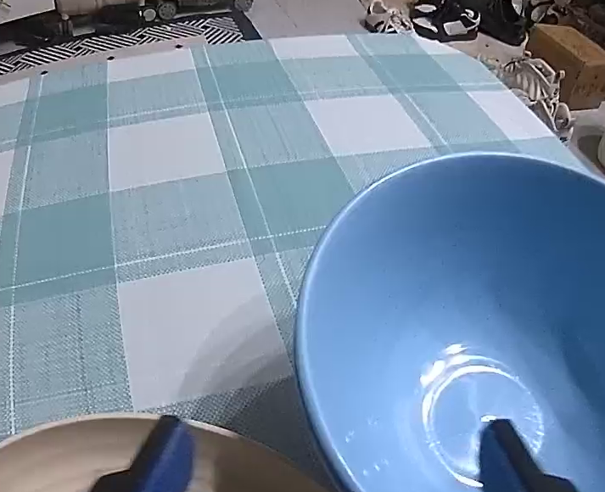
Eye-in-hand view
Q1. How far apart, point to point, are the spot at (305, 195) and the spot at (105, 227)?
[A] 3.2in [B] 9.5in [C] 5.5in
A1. C

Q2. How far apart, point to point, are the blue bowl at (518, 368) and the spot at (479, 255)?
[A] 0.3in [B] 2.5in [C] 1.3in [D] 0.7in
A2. B

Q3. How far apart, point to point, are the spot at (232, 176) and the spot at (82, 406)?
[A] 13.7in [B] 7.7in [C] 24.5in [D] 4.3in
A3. B

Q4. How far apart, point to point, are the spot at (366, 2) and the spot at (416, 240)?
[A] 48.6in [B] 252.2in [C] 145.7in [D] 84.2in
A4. D

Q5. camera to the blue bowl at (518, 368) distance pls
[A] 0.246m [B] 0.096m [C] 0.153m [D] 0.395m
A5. A

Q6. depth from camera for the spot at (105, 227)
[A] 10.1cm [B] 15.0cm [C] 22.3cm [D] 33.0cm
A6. D

